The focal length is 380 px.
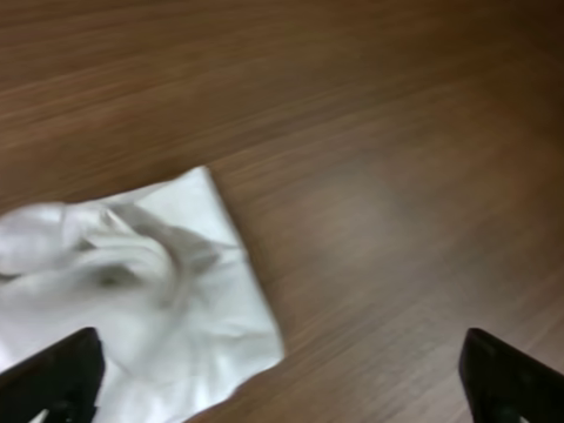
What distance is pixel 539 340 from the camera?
35.9 cm

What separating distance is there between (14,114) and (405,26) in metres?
0.349

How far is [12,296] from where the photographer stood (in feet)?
0.729

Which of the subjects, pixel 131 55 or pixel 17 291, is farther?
pixel 131 55

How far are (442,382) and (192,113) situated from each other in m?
0.294

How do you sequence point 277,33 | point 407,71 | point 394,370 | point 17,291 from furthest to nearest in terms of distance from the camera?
point 407,71, point 277,33, point 394,370, point 17,291

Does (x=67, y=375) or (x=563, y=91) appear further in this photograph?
(x=563, y=91)

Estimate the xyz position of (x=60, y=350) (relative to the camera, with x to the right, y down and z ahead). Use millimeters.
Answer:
(-46, 29, 79)

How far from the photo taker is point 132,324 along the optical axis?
23.9cm

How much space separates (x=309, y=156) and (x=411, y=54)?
0.166m

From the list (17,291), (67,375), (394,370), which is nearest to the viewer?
(67,375)

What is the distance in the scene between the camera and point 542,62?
17.64 inches

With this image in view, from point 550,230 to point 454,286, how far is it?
0.149 m

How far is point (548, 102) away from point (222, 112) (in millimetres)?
387

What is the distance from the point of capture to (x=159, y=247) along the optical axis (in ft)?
0.808

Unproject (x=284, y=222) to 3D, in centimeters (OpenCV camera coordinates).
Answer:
(0.2, 0.9, 29.3)

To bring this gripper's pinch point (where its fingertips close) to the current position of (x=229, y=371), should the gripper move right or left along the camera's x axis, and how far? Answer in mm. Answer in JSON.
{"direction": "left", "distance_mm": 35}

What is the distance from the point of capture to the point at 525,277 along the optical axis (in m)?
0.368

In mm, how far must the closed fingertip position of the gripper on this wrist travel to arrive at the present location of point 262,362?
184

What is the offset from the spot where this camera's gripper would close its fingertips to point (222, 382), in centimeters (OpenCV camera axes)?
(-3.9, 8.0, 15.7)

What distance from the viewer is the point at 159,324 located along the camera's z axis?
0.809 ft

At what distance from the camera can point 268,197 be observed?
11.49 inches

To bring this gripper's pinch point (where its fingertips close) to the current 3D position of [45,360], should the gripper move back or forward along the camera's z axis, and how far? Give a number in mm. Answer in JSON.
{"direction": "back", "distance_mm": 21}

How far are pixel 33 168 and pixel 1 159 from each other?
0.018 m

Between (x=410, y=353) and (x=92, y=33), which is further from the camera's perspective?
(x=410, y=353)

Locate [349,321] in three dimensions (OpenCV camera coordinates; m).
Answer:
(0.052, 0.085, 0.294)

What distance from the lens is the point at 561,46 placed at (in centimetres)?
46.9
